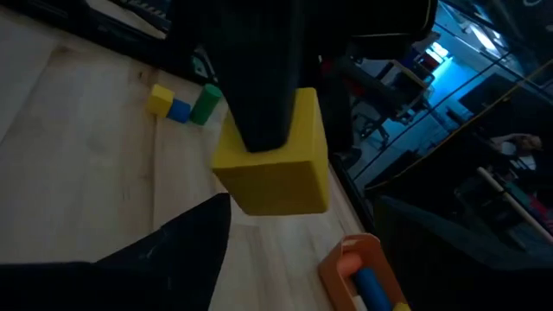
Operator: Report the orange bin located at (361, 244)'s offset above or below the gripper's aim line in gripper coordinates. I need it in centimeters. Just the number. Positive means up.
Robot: -21.2
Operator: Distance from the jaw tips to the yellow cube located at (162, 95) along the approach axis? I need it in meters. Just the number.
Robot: 0.315
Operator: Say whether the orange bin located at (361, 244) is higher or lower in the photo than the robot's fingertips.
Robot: lower
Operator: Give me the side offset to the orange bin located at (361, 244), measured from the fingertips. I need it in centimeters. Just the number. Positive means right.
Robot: 11.1
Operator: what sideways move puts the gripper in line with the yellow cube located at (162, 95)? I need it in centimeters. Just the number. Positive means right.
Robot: -18.2
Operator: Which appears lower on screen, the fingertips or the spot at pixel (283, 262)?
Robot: the spot at pixel (283, 262)
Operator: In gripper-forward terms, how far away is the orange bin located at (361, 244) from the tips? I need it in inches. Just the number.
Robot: 9.9
